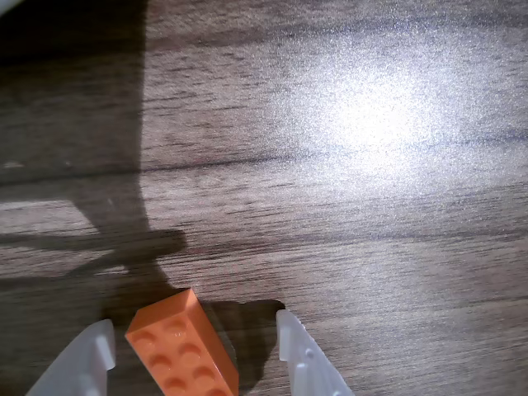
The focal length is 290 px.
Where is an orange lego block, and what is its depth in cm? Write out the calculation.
Pixel: (171, 334)
Endpoints: (151, 373), (217, 336)
Size in pixels = √((217 − 151)² + (373 − 336)²) = 76 px
Real size ≈ 2.1 cm
Distance from the camera = focal length × real size / size in pixels = 290 × 2.1 / 76 = 8.0 cm
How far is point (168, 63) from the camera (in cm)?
7.3
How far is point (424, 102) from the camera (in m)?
0.079
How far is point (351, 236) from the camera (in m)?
0.088
